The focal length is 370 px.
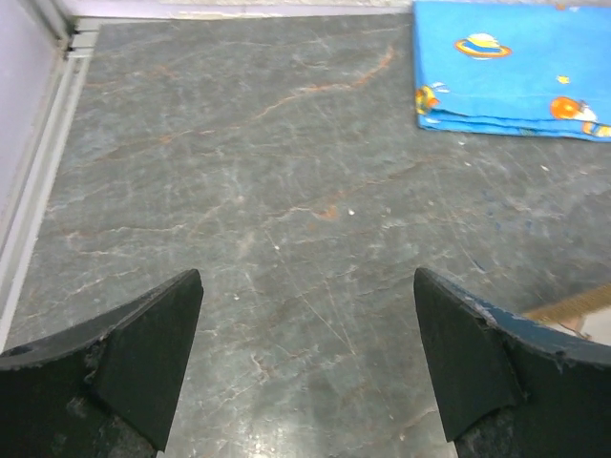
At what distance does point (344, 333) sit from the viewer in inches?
11.34

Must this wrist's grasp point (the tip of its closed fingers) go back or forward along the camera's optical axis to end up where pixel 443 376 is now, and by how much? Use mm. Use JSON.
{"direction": "back", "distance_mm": 33}

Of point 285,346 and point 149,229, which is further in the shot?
point 149,229

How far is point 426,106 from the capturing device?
363 mm

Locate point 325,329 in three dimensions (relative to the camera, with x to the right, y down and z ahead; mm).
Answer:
(11, 79, 289)

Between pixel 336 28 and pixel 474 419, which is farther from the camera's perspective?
pixel 336 28

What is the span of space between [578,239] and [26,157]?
520 mm

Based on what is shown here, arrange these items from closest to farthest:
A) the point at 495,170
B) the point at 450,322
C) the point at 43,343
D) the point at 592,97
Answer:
the point at 43,343 < the point at 450,322 < the point at 495,170 < the point at 592,97

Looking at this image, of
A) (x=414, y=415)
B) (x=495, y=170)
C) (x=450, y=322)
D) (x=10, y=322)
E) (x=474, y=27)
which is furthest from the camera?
(x=474, y=27)

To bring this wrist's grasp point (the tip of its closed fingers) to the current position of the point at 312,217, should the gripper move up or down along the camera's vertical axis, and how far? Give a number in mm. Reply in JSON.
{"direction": "up", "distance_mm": 29}

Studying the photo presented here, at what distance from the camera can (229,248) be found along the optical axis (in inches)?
12.58

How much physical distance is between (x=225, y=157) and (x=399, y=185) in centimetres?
16.7

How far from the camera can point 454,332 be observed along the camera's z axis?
106 mm

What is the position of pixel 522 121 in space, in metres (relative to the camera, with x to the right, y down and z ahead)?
(0.207, -0.104, 0.361)

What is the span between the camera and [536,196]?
1.102ft

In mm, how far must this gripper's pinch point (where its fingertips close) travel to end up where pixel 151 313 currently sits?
63

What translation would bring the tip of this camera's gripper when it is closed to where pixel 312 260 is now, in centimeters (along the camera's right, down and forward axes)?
(0.3, 0.7, 16.4)

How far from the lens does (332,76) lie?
400 millimetres

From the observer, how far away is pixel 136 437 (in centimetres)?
9.4

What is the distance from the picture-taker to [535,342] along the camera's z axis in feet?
0.254

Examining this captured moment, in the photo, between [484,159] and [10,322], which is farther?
[484,159]

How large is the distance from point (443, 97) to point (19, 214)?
1.365 ft

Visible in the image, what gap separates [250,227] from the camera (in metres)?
0.327

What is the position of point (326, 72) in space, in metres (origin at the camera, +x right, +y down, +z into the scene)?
(0.016, -0.170, 0.403)

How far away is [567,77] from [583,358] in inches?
16.79

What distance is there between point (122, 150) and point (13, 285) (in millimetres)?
151

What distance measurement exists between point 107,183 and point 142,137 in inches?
2.28
